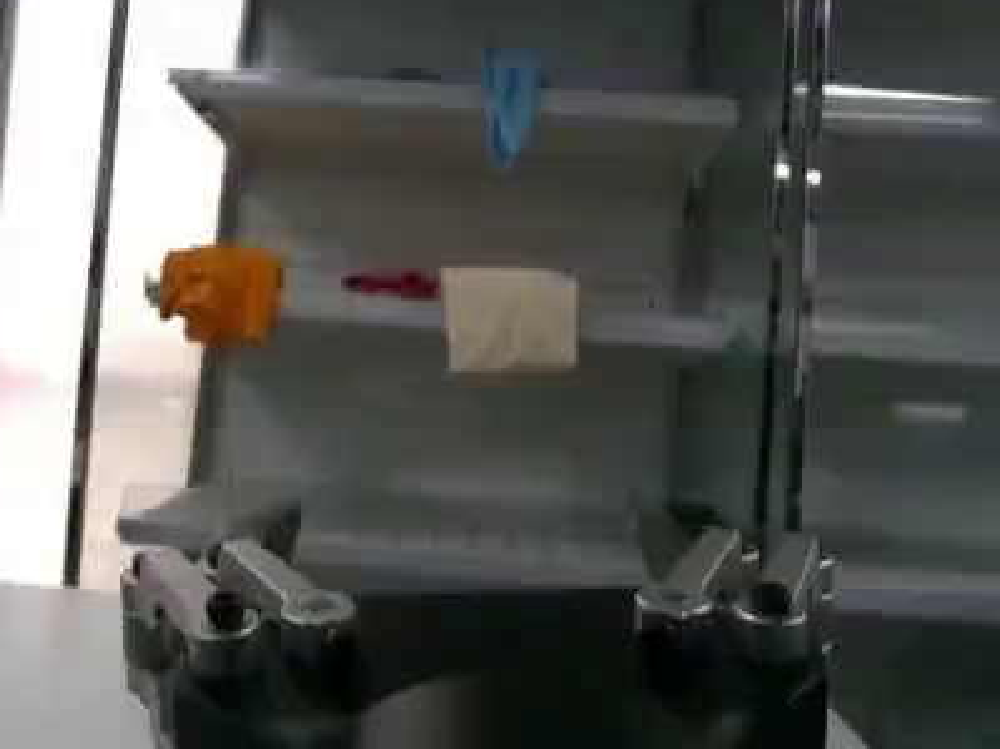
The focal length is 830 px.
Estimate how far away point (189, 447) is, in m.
1.625
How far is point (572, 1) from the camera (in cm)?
163.3
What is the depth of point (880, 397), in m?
1.527
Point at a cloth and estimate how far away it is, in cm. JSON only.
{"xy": [510, 306], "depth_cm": 122.6}
